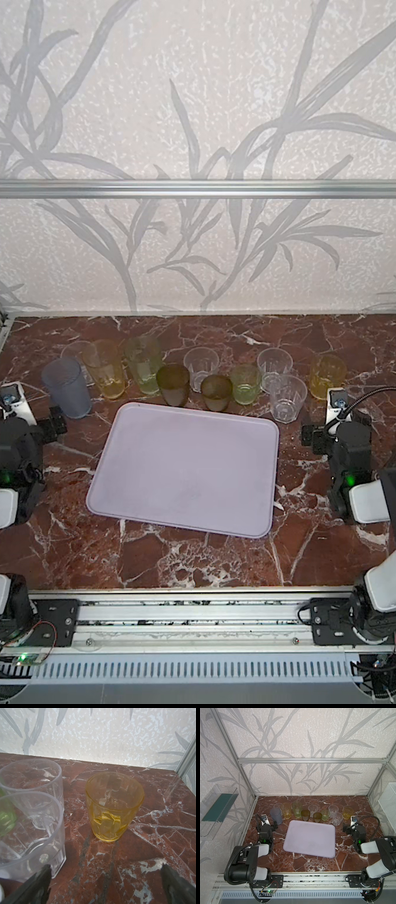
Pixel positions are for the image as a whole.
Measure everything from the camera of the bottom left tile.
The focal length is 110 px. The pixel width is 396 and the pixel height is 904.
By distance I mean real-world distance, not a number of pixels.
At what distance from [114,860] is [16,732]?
0.492 m

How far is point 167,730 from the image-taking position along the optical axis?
362mm

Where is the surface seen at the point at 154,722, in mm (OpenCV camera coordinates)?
(187, -256, 351)

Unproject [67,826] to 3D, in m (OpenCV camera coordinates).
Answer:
(-0.059, 0.037, 0.218)

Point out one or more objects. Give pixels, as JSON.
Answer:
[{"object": "yellow glass", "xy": [113, 806]}, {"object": "clear glass", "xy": [11, 835]}]

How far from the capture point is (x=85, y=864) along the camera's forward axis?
0.173 metres

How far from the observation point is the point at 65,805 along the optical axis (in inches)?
10.01

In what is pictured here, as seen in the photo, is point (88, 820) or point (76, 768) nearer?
point (88, 820)

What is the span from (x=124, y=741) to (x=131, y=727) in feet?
0.147

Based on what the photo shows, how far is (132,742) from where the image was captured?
1.287ft

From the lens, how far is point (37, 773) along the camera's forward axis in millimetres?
213

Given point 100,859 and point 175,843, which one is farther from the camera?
point 175,843

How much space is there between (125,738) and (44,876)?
1.406 feet

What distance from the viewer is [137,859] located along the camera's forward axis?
180mm

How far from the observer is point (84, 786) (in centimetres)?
30.6

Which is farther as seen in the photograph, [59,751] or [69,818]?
[59,751]

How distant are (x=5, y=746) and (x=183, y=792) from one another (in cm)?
62.7

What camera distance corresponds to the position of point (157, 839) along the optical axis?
206 mm
